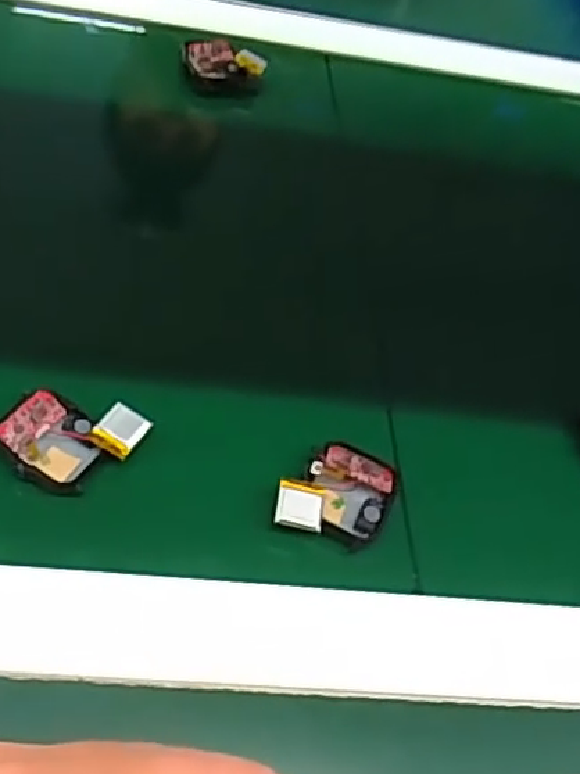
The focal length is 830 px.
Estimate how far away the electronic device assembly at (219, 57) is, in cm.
54.0
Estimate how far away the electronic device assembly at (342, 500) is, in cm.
35.5
